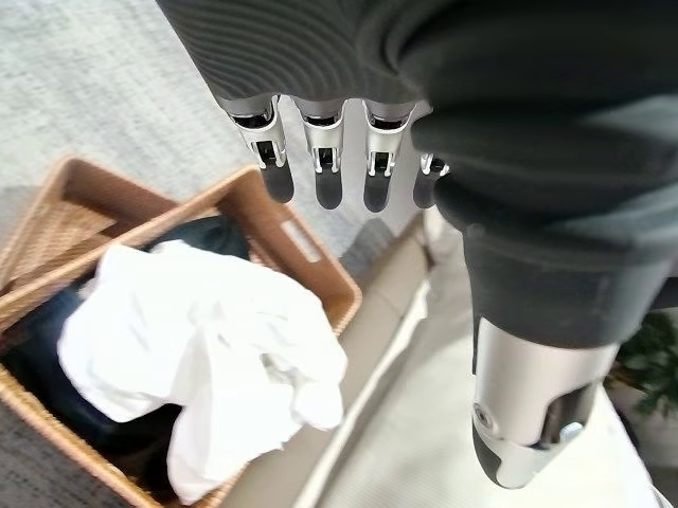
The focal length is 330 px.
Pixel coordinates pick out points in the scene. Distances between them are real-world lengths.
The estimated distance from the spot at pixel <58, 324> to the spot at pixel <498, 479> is 40cm.
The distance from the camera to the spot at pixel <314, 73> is 8cm.
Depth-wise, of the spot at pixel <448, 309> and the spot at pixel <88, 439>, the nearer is the spot at pixel <88, 439>.
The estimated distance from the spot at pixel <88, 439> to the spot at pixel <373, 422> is 32cm.
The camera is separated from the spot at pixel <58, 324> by 32cm.
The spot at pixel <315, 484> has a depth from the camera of 40cm.
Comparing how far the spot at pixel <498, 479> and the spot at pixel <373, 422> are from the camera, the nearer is the spot at pixel <498, 479>.
